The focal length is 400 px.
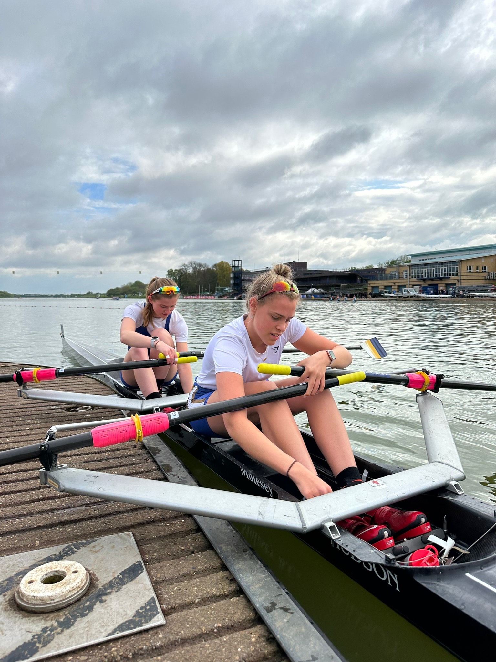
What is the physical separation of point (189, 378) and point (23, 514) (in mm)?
2740

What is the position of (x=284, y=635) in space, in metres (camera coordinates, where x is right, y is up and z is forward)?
(0.16, -1.31, 1.73)

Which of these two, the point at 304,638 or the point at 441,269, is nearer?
the point at 304,638

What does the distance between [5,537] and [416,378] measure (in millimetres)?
3140

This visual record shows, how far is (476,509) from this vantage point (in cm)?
222

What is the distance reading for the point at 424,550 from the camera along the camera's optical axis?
6.65ft

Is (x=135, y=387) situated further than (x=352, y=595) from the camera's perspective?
Yes

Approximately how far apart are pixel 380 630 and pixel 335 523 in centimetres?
54

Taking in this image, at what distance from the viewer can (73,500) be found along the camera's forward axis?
294cm

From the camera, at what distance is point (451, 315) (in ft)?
99.2

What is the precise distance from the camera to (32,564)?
84.0 inches

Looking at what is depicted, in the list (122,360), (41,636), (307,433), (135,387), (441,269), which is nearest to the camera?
(41,636)

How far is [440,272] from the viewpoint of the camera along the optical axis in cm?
7856

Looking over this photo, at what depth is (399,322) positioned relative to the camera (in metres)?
25.6

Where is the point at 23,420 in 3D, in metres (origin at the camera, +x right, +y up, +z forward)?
(-2.86, -1.14, 5.12)

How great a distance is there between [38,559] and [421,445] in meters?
4.59

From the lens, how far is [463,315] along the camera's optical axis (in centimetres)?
2905

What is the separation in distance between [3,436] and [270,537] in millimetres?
3326

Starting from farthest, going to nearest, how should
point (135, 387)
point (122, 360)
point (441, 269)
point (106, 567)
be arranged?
point (441, 269), point (122, 360), point (135, 387), point (106, 567)

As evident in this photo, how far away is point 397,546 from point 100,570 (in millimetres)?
1535

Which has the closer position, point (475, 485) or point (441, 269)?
point (475, 485)

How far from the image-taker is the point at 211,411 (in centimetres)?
256

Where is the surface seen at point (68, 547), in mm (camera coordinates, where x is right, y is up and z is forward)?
(-1030, -1239, 2307)
